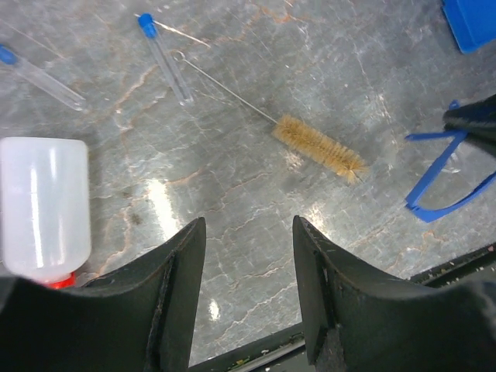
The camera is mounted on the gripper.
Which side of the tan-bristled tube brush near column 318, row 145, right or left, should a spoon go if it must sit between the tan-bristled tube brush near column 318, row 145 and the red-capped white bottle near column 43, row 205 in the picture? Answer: left
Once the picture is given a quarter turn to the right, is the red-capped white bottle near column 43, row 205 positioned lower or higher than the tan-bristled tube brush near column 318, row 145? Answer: higher
